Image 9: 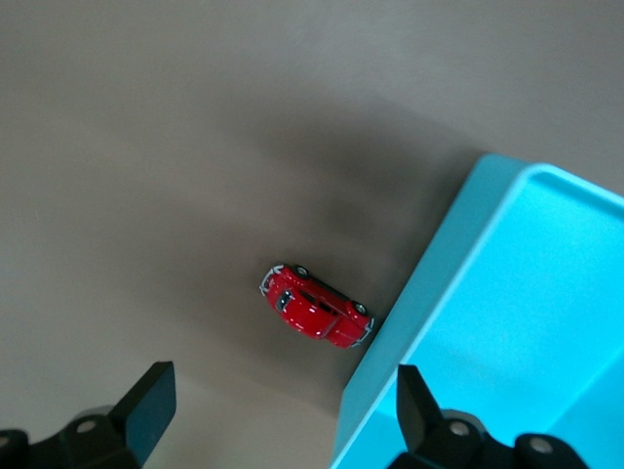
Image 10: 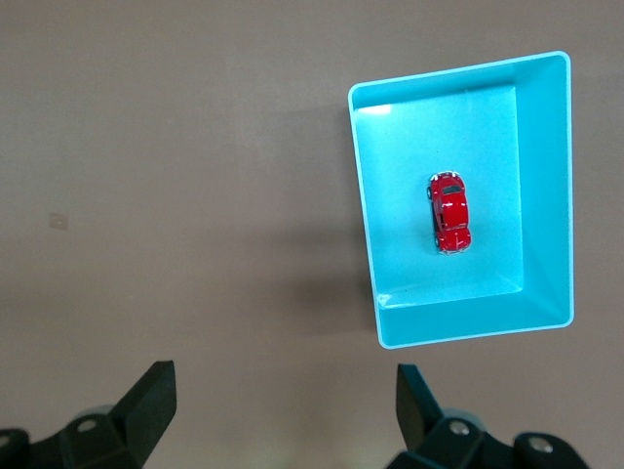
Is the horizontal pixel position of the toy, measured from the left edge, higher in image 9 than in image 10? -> no
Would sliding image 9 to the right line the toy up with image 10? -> yes
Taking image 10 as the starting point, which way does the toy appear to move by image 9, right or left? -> left
